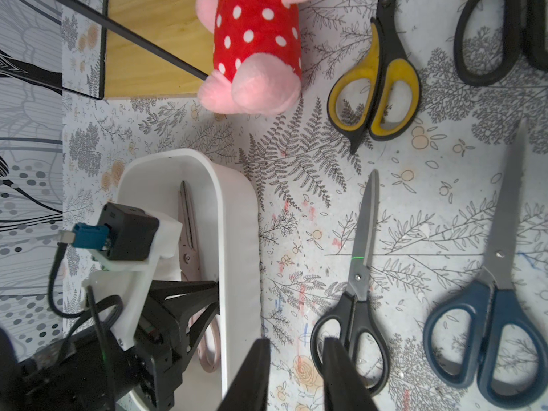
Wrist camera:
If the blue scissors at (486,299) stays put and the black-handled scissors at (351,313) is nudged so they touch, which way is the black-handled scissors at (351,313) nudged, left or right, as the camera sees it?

Right

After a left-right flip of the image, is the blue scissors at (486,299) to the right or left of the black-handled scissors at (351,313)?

Left

